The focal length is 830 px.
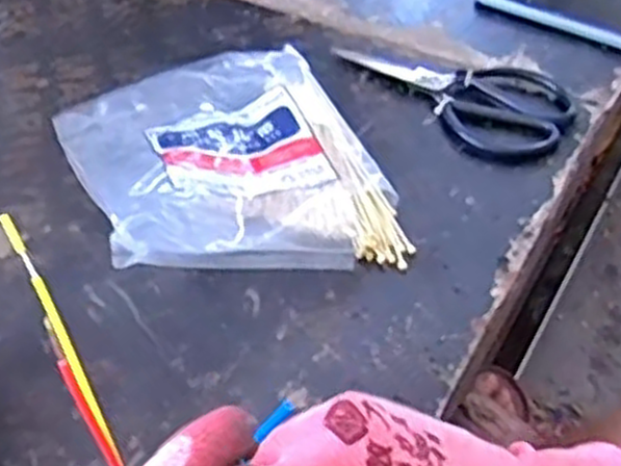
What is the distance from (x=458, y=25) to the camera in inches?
28.69

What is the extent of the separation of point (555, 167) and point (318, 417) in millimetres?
396

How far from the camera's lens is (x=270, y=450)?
260mm

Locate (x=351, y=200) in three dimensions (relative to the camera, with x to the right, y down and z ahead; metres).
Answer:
(0.028, -0.022, 0.568)

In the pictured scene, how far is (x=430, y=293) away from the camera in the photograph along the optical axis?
531 millimetres

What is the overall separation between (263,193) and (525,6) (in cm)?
32.2

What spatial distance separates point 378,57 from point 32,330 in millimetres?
357

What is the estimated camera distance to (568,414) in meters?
1.08

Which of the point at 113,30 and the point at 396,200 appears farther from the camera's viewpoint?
the point at 113,30

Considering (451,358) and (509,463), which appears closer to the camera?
(509,463)

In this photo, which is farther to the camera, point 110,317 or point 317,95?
point 317,95

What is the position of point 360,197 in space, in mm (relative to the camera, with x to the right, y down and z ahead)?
(35, -25, 580)

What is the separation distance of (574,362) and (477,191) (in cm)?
62.6

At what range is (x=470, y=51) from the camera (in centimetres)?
70.2

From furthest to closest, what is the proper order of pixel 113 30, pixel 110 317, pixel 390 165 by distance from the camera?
pixel 113 30, pixel 390 165, pixel 110 317

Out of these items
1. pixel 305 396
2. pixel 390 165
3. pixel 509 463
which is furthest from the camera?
pixel 390 165

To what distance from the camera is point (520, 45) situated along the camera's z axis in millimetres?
703

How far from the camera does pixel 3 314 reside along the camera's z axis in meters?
0.53

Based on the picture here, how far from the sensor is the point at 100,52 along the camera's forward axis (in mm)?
725

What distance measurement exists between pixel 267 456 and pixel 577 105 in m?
0.47

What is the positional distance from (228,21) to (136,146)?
0.20 meters

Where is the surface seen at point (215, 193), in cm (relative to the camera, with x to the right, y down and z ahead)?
(-6.2, -2.5, 54.1)

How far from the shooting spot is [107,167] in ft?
1.91
